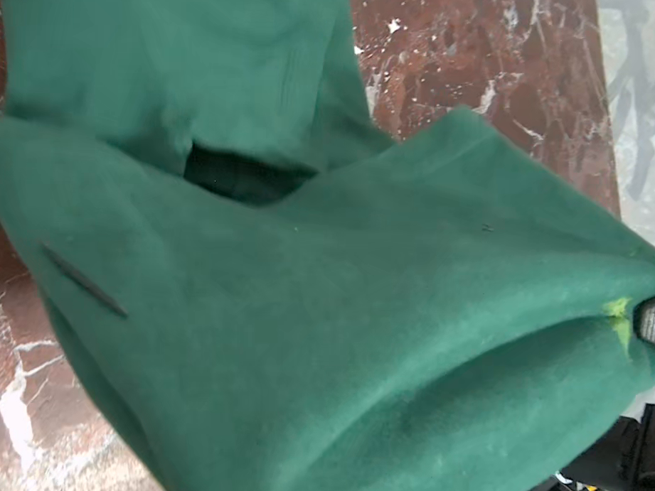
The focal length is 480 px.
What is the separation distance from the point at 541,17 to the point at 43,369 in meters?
0.584

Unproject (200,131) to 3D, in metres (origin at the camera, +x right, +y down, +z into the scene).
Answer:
(-0.067, -0.055, 0.243)

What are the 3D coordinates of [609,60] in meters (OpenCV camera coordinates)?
(0.344, -0.219, 0.707)

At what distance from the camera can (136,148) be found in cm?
22.2

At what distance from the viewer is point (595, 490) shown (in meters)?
0.547

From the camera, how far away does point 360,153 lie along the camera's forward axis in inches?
12.31

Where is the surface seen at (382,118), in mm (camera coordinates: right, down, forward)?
(36, -89, 381)

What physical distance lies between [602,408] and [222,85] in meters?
0.224

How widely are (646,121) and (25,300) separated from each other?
30.19 inches

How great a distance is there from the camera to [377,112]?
1.239 feet

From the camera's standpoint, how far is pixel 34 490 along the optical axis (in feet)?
0.628

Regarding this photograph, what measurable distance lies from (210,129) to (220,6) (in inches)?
2.70

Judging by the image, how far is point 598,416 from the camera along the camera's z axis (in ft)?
0.712

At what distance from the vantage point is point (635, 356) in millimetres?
243

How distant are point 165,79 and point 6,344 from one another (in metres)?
0.141

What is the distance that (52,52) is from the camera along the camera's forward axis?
0.205 m

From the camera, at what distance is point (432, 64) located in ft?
1.418

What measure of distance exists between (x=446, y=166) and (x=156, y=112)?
0.481ft
